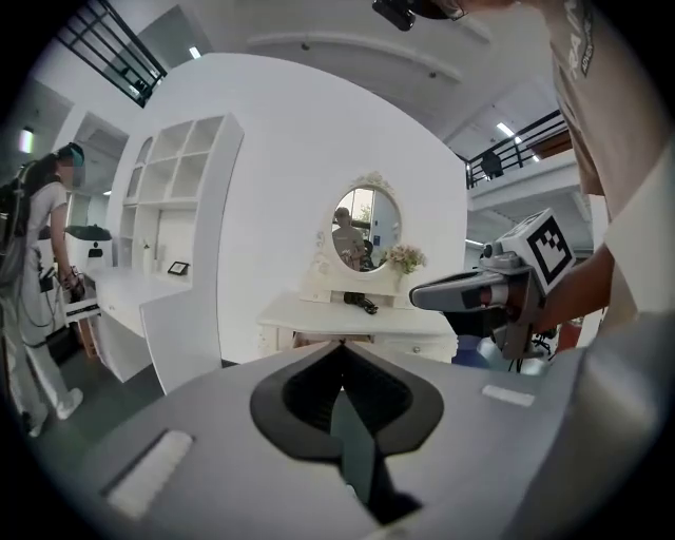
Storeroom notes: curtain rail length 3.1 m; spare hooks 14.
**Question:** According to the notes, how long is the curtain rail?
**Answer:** The curtain rail is 3.1 m long.

**Question:** Between the point at x=379, y=236 and the dressing table @ x=316, y=313, what's closest to the camera?
**Answer:** The dressing table @ x=316, y=313

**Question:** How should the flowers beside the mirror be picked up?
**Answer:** Grip them gently by the stems or their holder so the blooms aren't crushed.

**Question:** Which is more close to camera, the point at x=428, y=172 or the point at x=203, y=310?
**Answer:** The point at x=203, y=310

**Question:** Which is farther out, the point at x=252, y=188 or the point at x=464, y=213?
**Answer:** The point at x=464, y=213

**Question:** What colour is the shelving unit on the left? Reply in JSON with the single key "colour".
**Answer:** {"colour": "white"}

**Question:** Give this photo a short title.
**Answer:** White vanity with an oval mirror

